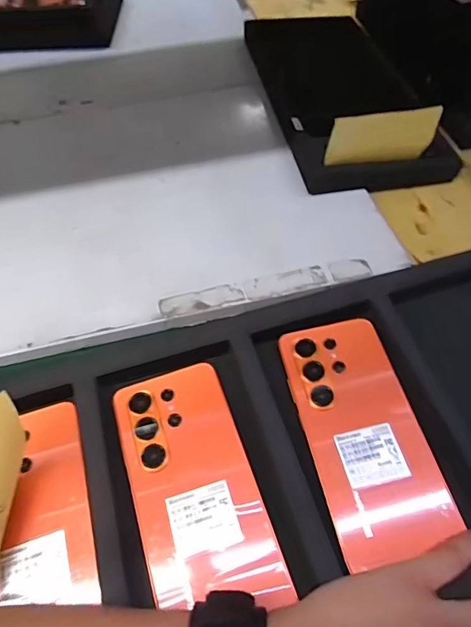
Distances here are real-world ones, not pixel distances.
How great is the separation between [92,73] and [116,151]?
0.203 meters

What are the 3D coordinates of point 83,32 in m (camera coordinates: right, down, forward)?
(-0.309, -0.569, 0.899)

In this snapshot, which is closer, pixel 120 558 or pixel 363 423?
pixel 120 558

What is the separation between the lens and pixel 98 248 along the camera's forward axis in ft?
2.468

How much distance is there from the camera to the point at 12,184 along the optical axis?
707 mm

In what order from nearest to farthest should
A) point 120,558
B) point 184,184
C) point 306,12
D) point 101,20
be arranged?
point 120,558 < point 184,184 < point 101,20 < point 306,12

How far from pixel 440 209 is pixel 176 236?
41.7 centimetres

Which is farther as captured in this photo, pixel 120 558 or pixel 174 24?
pixel 174 24

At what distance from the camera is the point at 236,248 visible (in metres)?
0.750

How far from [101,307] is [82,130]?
0.990ft

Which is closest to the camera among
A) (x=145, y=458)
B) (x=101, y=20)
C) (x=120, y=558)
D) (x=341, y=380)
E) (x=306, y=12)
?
(x=120, y=558)

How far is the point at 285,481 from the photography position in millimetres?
273

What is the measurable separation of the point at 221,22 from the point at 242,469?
97.8 cm

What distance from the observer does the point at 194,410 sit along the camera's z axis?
0.313 m

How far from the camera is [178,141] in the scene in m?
0.737

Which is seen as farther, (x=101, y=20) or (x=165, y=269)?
(x=101, y=20)

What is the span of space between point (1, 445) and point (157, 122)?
2.081 feet

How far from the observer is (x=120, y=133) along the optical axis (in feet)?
2.460

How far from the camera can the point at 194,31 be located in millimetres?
926

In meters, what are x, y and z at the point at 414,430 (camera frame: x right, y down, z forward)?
(0.123, 0.081, 0.301)

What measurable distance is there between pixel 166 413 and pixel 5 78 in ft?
2.761

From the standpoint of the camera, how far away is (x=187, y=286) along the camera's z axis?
771 millimetres

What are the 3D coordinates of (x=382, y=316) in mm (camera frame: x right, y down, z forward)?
(114, 2, 341)
